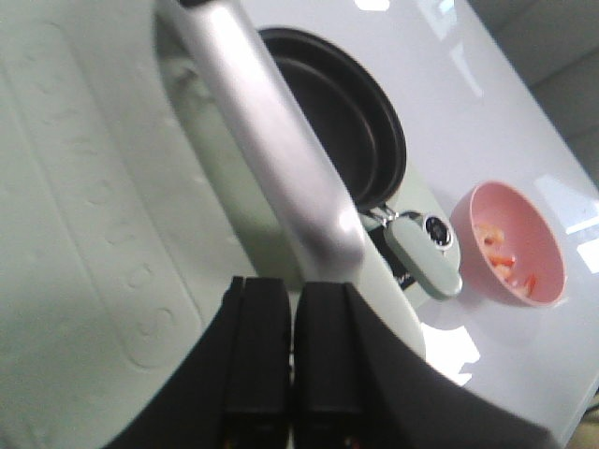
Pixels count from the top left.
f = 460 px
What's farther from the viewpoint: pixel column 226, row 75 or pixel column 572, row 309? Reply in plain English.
I think pixel column 572, row 309.
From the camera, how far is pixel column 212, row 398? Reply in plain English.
7 centimeters or so.
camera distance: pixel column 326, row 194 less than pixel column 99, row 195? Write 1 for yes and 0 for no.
1
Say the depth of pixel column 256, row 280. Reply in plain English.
Looks like 11 centimeters.
